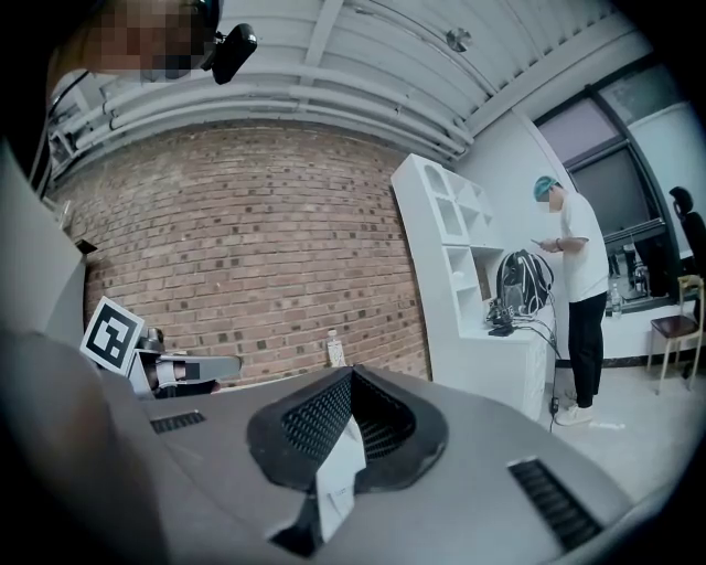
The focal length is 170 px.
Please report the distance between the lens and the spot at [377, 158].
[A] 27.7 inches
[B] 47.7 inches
[B] 47.7 inches
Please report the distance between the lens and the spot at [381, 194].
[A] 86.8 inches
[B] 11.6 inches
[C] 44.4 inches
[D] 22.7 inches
[C] 44.4 inches
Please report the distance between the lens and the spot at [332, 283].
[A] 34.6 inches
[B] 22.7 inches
[A] 34.6 inches
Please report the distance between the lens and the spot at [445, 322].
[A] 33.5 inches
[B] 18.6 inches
[A] 33.5 inches
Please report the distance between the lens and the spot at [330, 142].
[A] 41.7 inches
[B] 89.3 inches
[A] 41.7 inches
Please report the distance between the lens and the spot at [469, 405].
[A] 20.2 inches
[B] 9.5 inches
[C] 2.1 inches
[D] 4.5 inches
[C] 2.1 inches
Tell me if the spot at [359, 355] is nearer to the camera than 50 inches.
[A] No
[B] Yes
[B] Yes
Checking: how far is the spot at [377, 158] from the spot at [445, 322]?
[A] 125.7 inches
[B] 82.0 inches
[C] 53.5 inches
[C] 53.5 inches
